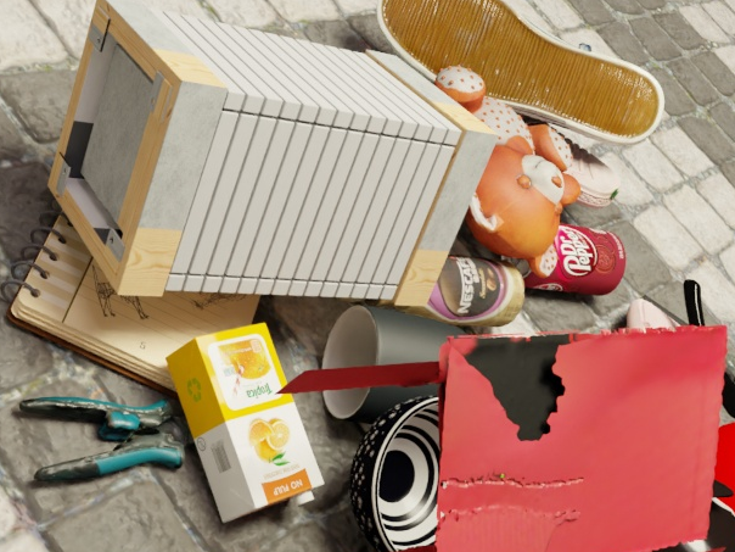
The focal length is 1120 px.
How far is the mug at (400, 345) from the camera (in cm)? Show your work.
Edges: (329, 333), (465, 333)
True size ≈ 10.4 cm
Apparent size = 465 - 329 = 136 px
Distance from the camera = focal length · true size / apparent size = 1120 · 10.4 / 136 = 85.6 cm
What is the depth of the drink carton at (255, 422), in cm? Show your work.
Edges: (214, 332), (275, 504)
True size ≈ 12.0 cm
Apparent size = √((275 - 214)² + (504 - 332)²) = 182 px
Distance from the camera = focal length · true size / apparent size = 1120 · 12.0 / 182 = 73.8 cm
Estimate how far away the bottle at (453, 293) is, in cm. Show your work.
Edges: (397, 309), (523, 280)
True size ≈ 10.7 cm
Apparent size = √((523 - 397)² + (309 - 280)²) = 129 px
Distance from the camera = focal length · true size / apparent size = 1120 · 10.7 / 129 = 92.9 cm
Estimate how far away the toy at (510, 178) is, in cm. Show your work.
Edges: (468, 68), (511, 258)
True size ≈ 16.9 cm
Apparent size = √((511 - 468)² + (258 - 68)²) = 195 px
Distance from the camera = focal length · true size / apparent size = 1120 · 16.9 / 195 = 97.1 cm
